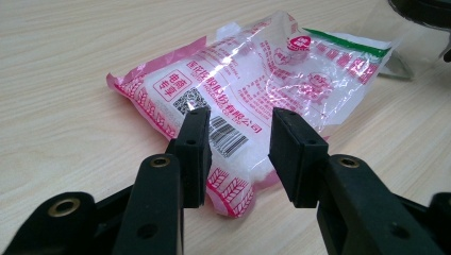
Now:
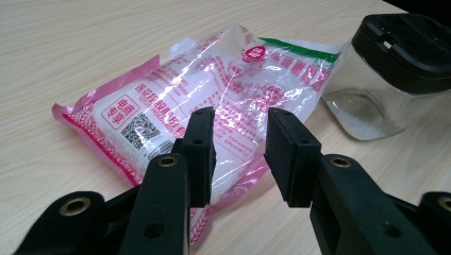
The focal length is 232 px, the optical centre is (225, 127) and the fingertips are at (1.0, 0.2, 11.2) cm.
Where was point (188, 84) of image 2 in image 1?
[238, 65]
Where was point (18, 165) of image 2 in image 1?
[73, 128]
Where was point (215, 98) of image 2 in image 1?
[261, 81]
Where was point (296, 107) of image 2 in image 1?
[341, 98]
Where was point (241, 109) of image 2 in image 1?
[287, 95]
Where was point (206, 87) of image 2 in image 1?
[254, 70]
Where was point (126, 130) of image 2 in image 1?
[178, 102]
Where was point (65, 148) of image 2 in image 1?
[117, 116]
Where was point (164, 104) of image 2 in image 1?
[215, 81]
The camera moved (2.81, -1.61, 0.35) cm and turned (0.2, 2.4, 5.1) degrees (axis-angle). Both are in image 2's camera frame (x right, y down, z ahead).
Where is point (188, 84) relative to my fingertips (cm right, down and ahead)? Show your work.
Match in image 1: (238, 65)
Lens distortion: small
Without the rotation = (238, 65) rotated by (-0.2, -2.4, -5.1) degrees = (223, 65)
Disparity in x = 223 - 188 = 35 px
Pixels from centre = 223 - 225 = -2 px
Depth = (focal length · move right - pixels from centre · move ahead) / disparity = (232 · 2.81 - (-2) · 0.35) / 35 = (651.92 - (-0.7)) / 35 = 652.62 / 35 = 18.6 cm
Right of the camera = (x - centre x) · depth / focal length = (188 - 225) · 18.6 / 232 = -3.0 cm
Down from the camera = (y - centre y) · depth / focal length = (84 - 127) · 18.6 / 232 = -3.4 cm
From the fingertips = (right, down, depth) - fingertips = (-3.0, -3.4, 18.6) - (1.0, 0.2, 11.2) = (-4.0, -3.6, 7.4) cm
Would closing now pinch that exact spot? no
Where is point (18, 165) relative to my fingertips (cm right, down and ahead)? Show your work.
Match in image 1: (73, 128)
Lens distortion: small
Without the rotation = (73, 128) rotated by (-0.2, -2.4, -5.1) degrees = (59, 143)
Disparity in x = 59 - 18 = 41 px
Pixels from centre = 59 - 225 = -166 px
Depth = (focal length · move right - pixels from centre · move ahead) / disparity = (232 · 2.81 - (-166) · 0.35) / 41 = (651.92 - (-58.1)) / 41 = 710.02 / 41 = 17.3 cm
Right of the camera ≈ -15.6 cm
Down from the camera ≈ 2.8 cm
From the fingertips = (right, down, depth) - fingertips = (-15.6, 2.8, 17.3) - (1.0, 0.2, 11.2) = (-16.6, 2.6, 6.1) cm
Would closing now pinch that exact spot? no
